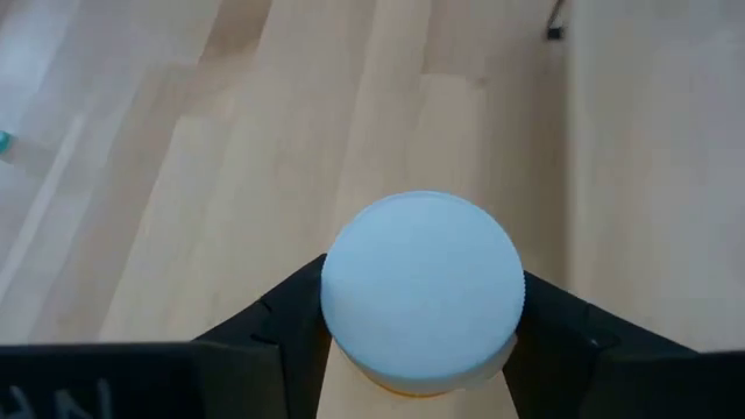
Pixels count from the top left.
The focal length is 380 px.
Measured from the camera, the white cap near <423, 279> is 8.1 centimeters away.
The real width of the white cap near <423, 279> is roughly 4.4 centimeters.
